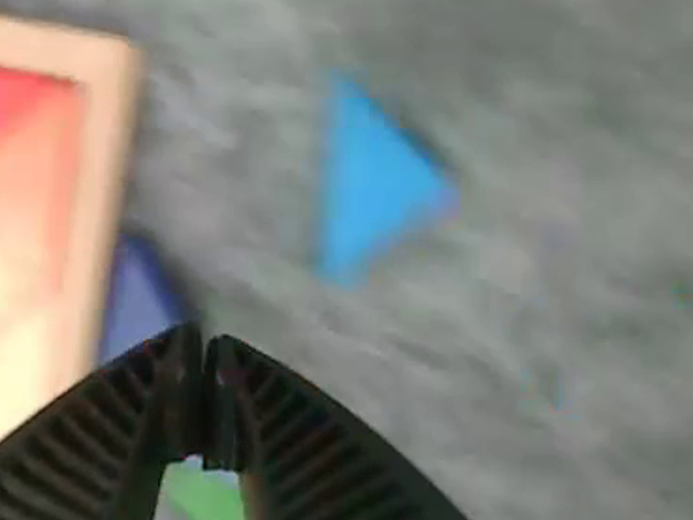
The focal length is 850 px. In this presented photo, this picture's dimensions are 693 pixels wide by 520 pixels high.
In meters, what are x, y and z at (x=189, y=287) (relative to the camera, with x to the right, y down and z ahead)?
(-0.036, 0.006, 0.195)

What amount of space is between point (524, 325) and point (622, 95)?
0.06 m

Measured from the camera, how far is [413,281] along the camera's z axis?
0.20 m

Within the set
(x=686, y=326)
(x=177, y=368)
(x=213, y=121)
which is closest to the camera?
(x=177, y=368)

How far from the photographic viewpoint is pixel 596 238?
19.6 cm

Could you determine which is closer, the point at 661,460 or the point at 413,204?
the point at 413,204

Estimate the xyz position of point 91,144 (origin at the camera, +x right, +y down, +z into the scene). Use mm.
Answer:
(-54, -24, 174)

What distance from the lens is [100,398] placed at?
108 millimetres

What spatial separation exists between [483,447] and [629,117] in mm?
85

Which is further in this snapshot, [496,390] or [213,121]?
[496,390]

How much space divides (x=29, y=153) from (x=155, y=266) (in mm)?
37

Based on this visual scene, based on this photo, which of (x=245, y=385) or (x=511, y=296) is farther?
(x=511, y=296)

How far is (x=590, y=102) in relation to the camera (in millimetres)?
184

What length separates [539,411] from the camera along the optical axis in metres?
0.21

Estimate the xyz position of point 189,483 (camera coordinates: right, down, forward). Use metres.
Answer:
(-0.038, 0.053, 0.203)

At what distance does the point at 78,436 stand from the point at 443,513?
0.04 m

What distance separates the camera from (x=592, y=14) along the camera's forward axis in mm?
178

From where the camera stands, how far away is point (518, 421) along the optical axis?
210mm

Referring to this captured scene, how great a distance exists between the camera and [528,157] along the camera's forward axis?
0.617 ft

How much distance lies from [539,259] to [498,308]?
0.048 ft

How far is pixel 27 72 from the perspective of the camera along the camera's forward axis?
0.553ft

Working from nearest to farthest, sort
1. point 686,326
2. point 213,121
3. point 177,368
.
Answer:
1. point 177,368
2. point 213,121
3. point 686,326

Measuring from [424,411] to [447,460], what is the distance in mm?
14
